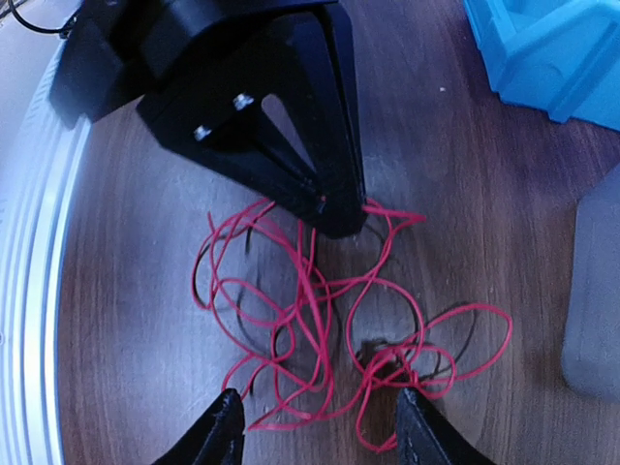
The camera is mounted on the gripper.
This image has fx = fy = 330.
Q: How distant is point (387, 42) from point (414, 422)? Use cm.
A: 25.4
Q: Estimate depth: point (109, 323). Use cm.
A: 18.0
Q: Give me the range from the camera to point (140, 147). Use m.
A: 0.218
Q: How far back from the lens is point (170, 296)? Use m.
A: 0.182
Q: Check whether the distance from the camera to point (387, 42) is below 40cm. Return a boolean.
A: true
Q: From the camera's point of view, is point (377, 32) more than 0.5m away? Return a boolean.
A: false
